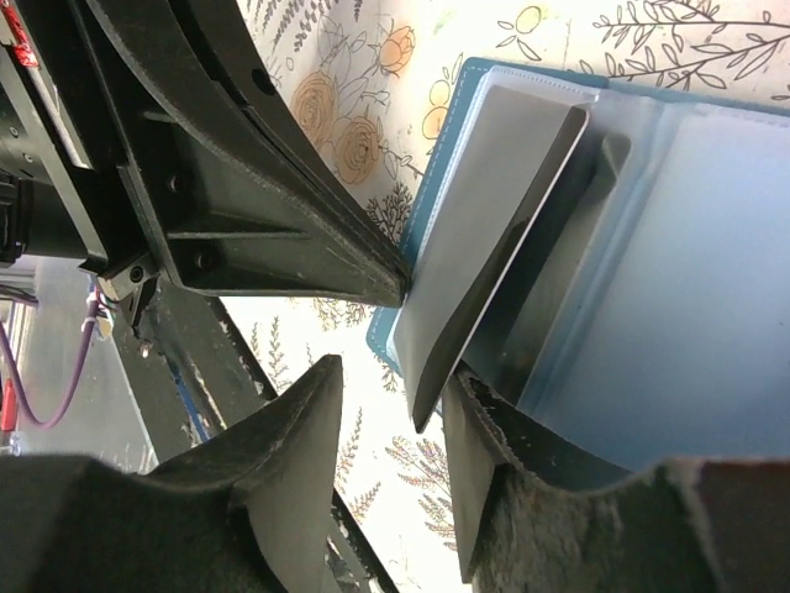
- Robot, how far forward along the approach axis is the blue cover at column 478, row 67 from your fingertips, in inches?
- 3.2 inches
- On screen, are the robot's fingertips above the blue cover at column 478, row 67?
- no
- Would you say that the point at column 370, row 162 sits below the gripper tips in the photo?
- no
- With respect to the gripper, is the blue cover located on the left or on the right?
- right
